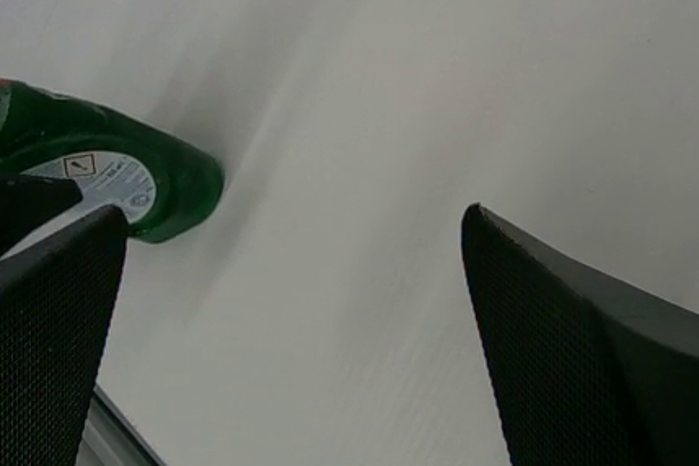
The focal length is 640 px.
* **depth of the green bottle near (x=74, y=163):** 33.6 centimeters.
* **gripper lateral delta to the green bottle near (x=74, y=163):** 11.8 centimeters to the left.
